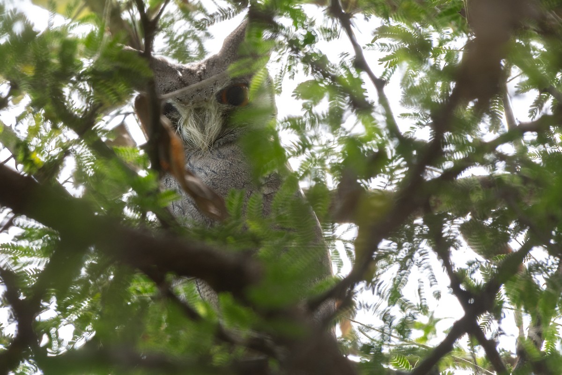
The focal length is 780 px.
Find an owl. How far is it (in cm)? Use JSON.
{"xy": [217, 134], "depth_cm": 56.6}
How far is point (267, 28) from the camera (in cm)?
40.6
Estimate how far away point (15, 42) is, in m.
0.350
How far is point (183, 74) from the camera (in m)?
0.556
